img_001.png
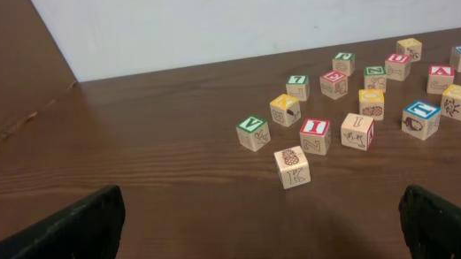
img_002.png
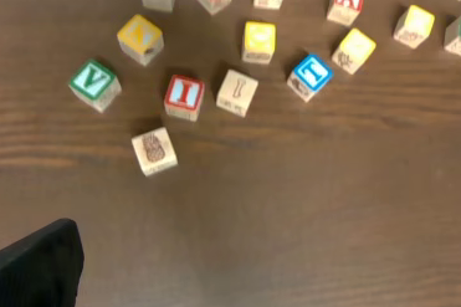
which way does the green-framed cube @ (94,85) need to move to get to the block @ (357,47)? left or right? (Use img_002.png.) right
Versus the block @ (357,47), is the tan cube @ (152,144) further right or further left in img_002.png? left
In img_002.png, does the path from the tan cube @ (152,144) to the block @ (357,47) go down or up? up
